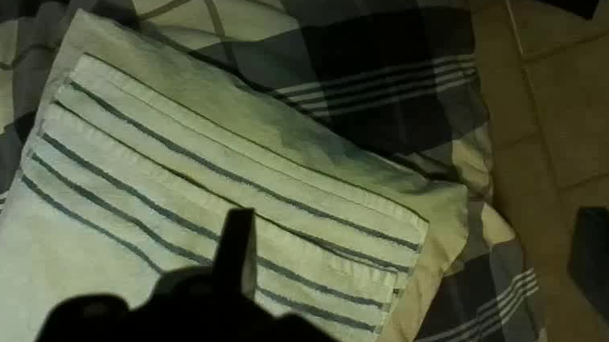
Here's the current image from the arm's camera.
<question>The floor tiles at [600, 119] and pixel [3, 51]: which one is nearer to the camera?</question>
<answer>Pixel [3, 51].</answer>
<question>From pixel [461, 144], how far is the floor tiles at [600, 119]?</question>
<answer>Approx. 79.8 centimeters.</answer>
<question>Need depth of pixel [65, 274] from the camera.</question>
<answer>Approx. 55.6 centimeters.</answer>
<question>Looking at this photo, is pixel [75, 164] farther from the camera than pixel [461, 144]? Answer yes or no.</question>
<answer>No.</answer>
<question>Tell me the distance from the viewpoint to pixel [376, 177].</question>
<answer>Approx. 57.1 centimeters.</answer>
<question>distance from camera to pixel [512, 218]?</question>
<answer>Approx. 139.3 centimeters.</answer>
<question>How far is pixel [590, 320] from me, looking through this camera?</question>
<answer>Approx. 145.4 centimeters.</answer>
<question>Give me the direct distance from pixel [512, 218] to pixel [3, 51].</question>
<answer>Approx. 113.5 centimeters.</answer>
